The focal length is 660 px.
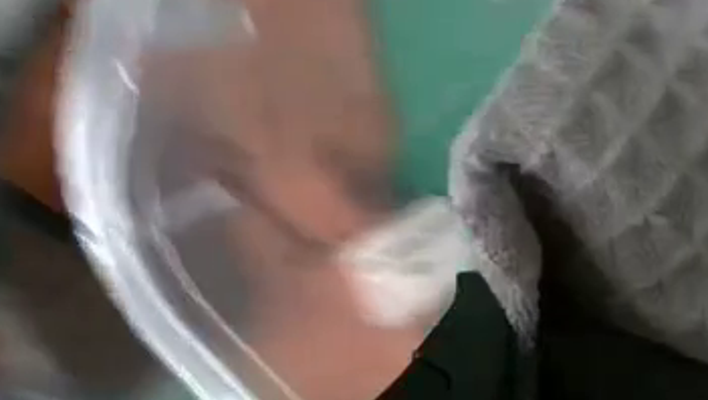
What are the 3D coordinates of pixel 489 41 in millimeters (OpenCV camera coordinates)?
(47, -56, 224)

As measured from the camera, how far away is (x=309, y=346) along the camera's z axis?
297 mm

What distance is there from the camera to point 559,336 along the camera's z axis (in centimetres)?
7.9

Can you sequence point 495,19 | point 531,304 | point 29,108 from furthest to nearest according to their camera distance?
point 29,108
point 495,19
point 531,304

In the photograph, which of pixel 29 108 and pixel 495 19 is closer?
pixel 495 19

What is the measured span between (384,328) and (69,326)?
124 mm

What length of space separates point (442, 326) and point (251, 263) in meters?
0.219

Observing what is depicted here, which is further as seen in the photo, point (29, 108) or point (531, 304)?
point (29, 108)

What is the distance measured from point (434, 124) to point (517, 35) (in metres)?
0.049

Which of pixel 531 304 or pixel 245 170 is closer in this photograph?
pixel 531 304

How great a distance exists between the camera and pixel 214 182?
291 millimetres

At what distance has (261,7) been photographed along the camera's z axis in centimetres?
26.6

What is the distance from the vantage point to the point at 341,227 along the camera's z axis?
28.9 cm

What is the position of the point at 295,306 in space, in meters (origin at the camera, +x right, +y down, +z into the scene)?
(-0.025, 0.047, 0.297)

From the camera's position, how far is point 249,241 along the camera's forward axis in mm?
295

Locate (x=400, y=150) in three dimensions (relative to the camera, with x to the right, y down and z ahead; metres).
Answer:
(0.019, -0.020, 0.263)

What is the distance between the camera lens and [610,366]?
0.226 ft

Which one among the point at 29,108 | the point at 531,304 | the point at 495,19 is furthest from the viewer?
the point at 29,108

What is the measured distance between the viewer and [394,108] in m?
0.258

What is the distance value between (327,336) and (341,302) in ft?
0.056

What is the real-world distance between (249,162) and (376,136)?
2.33 inches

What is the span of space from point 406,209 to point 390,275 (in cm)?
3.1

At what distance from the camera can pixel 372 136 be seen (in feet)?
0.884
